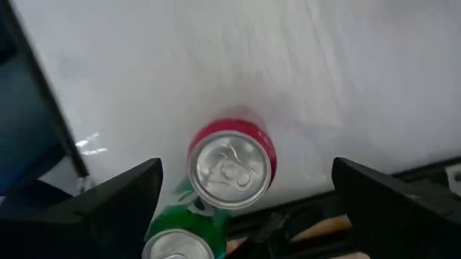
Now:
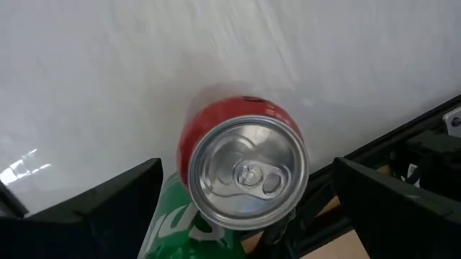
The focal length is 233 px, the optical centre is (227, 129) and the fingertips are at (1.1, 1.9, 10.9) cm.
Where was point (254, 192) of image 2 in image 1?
[231, 183]
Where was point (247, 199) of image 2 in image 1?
[227, 188]
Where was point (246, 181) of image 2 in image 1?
[226, 174]
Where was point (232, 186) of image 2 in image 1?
[216, 176]
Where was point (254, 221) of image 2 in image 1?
[229, 204]
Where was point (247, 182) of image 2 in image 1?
[226, 175]
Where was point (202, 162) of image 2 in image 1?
[202, 157]
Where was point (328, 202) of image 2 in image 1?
[317, 225]
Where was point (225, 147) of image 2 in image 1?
[217, 150]
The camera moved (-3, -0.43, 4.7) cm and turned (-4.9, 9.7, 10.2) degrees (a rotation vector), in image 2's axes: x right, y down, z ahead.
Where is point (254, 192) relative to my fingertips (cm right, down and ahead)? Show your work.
Match in image 1: (231, 183)
Lens distortion: small
Corrected for the turn = (231, 183) rotated by (4.9, -9.7, -10.2) degrees = (199, 165)
Shift in x = 199 - 254 = -55 px
Pixels from centre = 199 - 227 = -28 px
Depth = (focal length * move right - pixels from centre * move ahead) / shift = (233 * (-3) - (-28) * 4.7) / (-55) = (-699 - (-131.6)) / (-55) = -567.4 / (-55) = 10.3 cm
Right of the camera = (x - centre x) * depth / focal length = (254 - 227) * 10.3 / 233 = 1.2 cm
Down from the camera = (y - centre y) * depth / focal length = (192 - 129) * 10.3 / 233 = 2.8 cm
Offset = (right, down, depth) - fingertips = (1.2, 2.8, 10.3) - (1.1, 1.9, 10.9) = (0.1, 0.9, -0.6) cm
Would closing now pinch that exact spot? yes
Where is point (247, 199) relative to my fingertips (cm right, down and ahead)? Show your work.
Match in image 1: (227, 188)
Lens distortion: small
Corrected for the turn = (227, 188) rotated by (4.9, -9.7, -10.2) degrees = (196, 170)
Shift in x = 196 - 247 = -51 px
Pixels from centre = 196 - 227 = -31 px
Depth = (focal length * move right - pixels from centre * move ahead) / shift = (233 * (-3) - (-31) * 4.7) / (-51) = (-699 - (-145.7)) / (-51) = -553.3 / (-51) = 10.8 cm
Right of the camera = (x - centre x) * depth / focal length = (247 - 227) * 10.8 / 233 = 0.9 cm
Down from the camera = (y - centre y) * depth / focal length = (199 - 129) * 10.8 / 233 = 3.2 cm
Offset = (right, down, depth) - fingertips = (0.9, 3.2, 10.8) - (1.1, 1.9, 10.9) = (-0.2, 1.3, -0.1) cm
Would closing now pinch that exact spot? maybe
